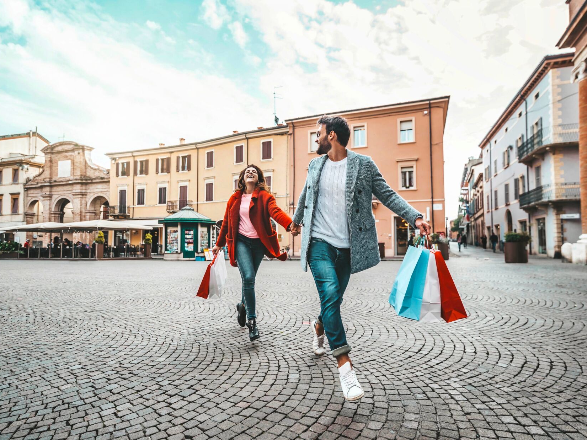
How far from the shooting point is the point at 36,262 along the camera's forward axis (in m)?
20.6

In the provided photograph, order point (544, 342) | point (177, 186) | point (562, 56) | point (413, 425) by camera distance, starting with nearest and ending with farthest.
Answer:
point (413, 425) < point (544, 342) < point (562, 56) < point (177, 186)

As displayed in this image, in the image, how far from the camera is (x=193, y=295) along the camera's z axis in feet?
23.4

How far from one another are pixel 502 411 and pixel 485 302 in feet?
14.3

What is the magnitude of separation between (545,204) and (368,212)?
27167mm

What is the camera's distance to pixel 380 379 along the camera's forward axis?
2.80 m

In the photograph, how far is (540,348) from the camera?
142 inches

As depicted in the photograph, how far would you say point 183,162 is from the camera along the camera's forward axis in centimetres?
3329

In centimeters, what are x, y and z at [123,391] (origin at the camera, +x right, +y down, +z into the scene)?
(-112, 113, 252)

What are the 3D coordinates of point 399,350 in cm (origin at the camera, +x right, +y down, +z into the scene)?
(94, 117, 353)

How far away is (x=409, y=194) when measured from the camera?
25925 millimetres

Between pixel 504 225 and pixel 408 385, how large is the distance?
1525 inches

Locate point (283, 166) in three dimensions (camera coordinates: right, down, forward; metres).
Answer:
(-0.79, -4.04, 29.18)

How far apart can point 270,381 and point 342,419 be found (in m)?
0.71

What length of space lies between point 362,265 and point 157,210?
33.2m

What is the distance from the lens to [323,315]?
2.55 meters

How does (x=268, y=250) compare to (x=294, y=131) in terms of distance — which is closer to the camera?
(x=268, y=250)

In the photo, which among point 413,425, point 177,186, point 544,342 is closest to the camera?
point 413,425

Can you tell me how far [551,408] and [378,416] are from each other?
103 centimetres

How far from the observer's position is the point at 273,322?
470 cm

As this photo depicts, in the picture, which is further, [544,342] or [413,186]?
[413,186]

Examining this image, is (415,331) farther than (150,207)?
No

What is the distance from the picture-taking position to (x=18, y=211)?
126 ft
